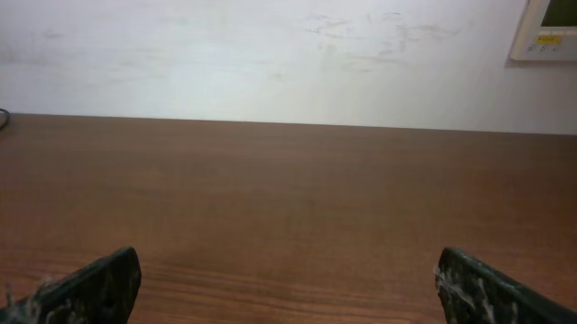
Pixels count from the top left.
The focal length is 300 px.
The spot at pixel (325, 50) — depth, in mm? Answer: Roughly 550 mm from the viewpoint.
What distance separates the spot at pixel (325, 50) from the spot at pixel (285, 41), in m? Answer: Around 0.076 m, point to point.
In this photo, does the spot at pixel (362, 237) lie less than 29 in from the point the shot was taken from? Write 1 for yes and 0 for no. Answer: 1
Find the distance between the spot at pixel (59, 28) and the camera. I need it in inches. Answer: About 23.0 in from the camera.
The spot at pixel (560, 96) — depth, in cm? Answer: Somewhere near 54.4 cm.
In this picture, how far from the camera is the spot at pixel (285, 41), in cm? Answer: Close to 55.1 cm.
